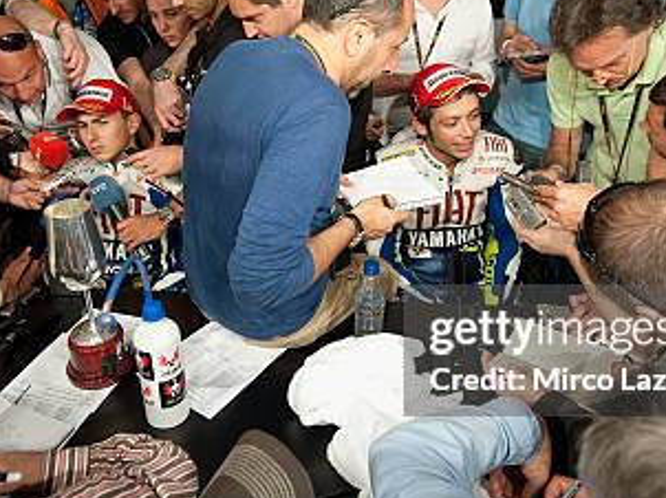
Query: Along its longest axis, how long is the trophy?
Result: approx. 0.35 meters
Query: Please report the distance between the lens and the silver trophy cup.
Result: approx. 1.24 meters
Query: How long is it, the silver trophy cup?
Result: approx. 0.17 meters
